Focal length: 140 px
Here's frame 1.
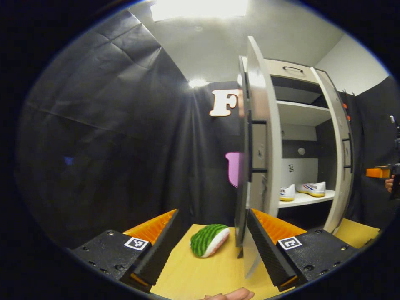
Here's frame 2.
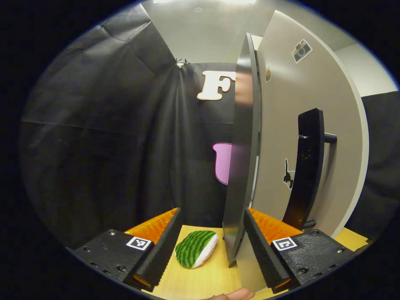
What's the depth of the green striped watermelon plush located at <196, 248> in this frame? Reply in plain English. About 0.364 m.
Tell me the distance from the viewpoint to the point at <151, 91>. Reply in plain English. It's 0.605 m away.
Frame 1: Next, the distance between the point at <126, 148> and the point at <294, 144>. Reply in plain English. Around 0.816 m, point to point.
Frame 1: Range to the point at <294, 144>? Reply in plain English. Its depth is about 0.592 m.
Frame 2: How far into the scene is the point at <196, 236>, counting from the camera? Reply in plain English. 0.441 m or so.
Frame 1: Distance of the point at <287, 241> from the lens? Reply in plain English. I'd say 0.052 m.
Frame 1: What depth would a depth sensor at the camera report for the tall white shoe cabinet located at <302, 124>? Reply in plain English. I'd say 0.578 m.
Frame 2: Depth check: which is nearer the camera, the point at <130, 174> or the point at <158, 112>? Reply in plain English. The point at <130, 174>.
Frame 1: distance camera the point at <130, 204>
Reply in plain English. Roughly 0.464 m.
